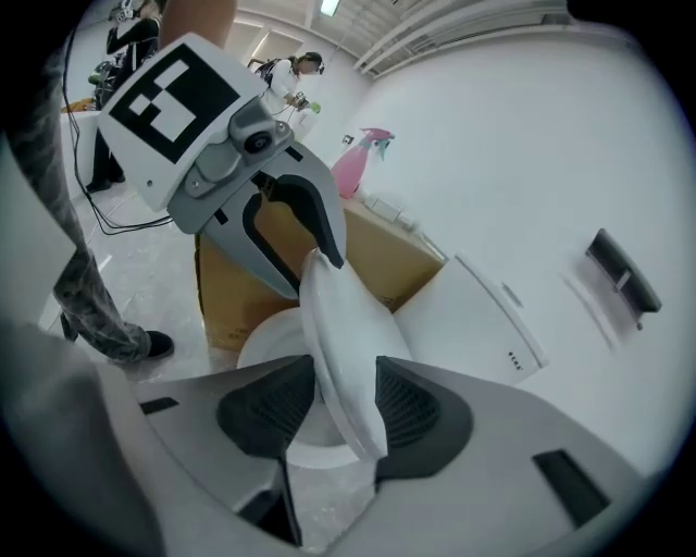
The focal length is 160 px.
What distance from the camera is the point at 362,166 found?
396mm

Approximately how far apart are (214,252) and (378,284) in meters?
0.432

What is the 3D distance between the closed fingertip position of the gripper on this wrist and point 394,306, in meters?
0.523

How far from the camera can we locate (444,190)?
0.736 m

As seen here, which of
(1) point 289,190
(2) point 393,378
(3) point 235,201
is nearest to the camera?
(2) point 393,378

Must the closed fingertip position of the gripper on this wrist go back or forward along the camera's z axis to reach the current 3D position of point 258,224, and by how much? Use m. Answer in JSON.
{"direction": "forward", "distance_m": 0.173}

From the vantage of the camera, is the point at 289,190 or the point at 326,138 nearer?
the point at 289,190

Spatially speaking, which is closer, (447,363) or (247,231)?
(247,231)

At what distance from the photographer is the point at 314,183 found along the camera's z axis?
12.3 centimetres

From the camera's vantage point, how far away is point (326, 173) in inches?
4.94

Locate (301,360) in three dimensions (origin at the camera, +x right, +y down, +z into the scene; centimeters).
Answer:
(-2.5, 4.9, 8.7)

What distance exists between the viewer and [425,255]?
0.447 m

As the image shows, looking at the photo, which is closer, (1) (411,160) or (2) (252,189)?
(2) (252,189)

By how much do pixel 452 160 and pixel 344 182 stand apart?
782mm

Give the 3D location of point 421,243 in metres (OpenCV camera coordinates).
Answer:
(0.285, -0.127, 0.576)

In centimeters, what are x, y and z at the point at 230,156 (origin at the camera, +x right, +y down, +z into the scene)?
(-7.4, -7.7, 7.8)

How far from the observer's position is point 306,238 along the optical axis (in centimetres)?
32.5

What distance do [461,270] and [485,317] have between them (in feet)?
0.443

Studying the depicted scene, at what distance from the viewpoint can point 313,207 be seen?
134 mm

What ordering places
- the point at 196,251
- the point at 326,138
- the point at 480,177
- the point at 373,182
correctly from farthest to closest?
the point at 326,138 → the point at 373,182 → the point at 480,177 → the point at 196,251

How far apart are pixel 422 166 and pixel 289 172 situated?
1.139 meters

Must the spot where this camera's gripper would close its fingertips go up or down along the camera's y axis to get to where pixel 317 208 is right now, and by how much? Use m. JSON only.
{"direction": "up", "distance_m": 0.111}

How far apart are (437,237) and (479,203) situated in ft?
0.816

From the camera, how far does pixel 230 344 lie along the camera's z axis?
1.706 feet

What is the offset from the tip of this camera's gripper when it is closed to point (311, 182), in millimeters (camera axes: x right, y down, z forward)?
(-20, -130, 14)

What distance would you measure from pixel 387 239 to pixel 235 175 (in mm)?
341

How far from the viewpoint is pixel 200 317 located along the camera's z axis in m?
0.545
